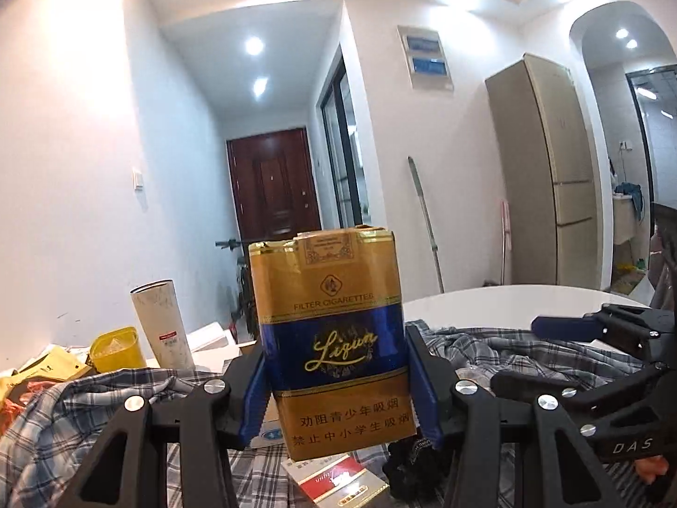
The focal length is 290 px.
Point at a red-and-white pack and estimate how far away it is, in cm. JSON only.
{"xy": [336, 484], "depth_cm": 18.2}
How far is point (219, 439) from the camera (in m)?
0.06
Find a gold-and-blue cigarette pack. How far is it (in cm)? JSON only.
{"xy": [334, 349], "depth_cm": 9.3}
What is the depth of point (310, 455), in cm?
8.8
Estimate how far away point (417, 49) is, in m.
1.47
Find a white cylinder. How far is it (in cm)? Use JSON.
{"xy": [161, 323], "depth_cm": 39.3}
